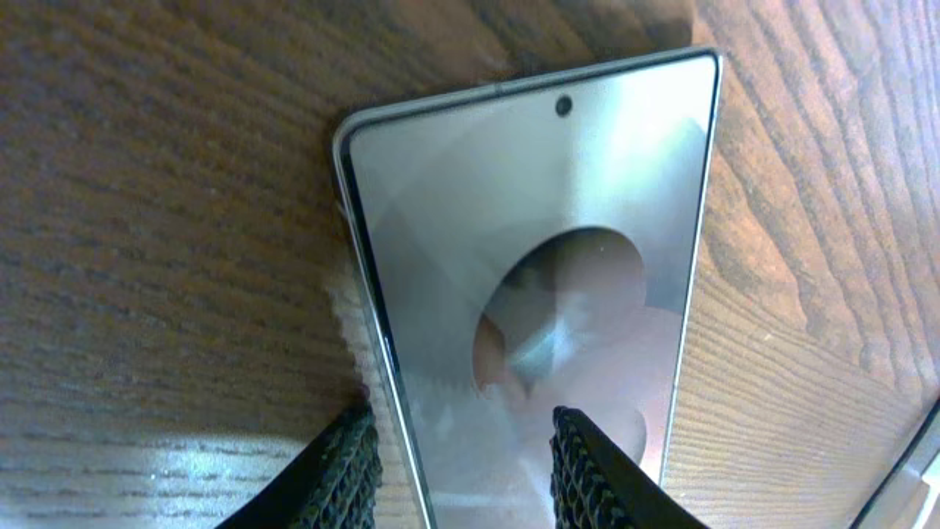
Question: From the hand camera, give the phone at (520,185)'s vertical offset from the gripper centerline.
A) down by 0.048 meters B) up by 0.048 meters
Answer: B) up by 0.048 meters

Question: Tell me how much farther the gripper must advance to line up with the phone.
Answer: 0.009 meters.

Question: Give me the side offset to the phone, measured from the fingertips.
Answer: Right by 0.009 meters.

